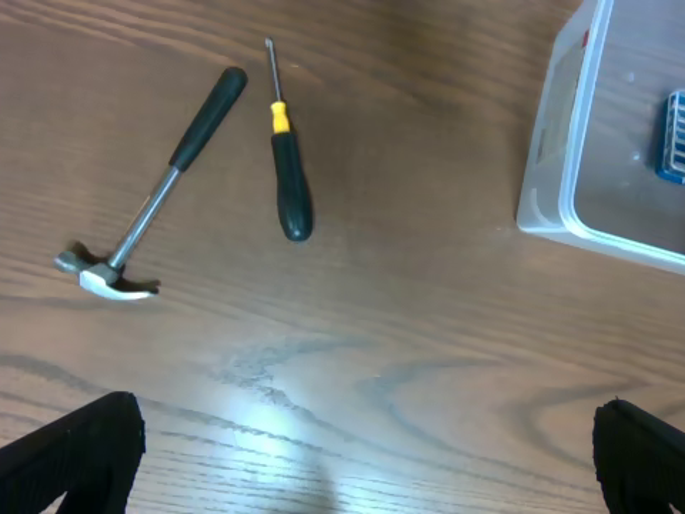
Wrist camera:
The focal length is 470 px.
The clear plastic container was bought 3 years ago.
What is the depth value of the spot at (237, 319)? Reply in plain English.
Estimated at 336 mm.
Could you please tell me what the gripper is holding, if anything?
The gripper does not appear to be holding anything.
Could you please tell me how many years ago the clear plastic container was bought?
3 years ago
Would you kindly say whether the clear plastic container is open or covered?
The clear plastic container is open at the top.
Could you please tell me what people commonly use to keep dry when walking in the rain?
An umbrella or a raincoat
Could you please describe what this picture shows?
A wooden surface seen from above has a small claw hammer, a screwdriver and part of a clear plastic container with a blue item inside, with two black gripper fingers at the lower corners.
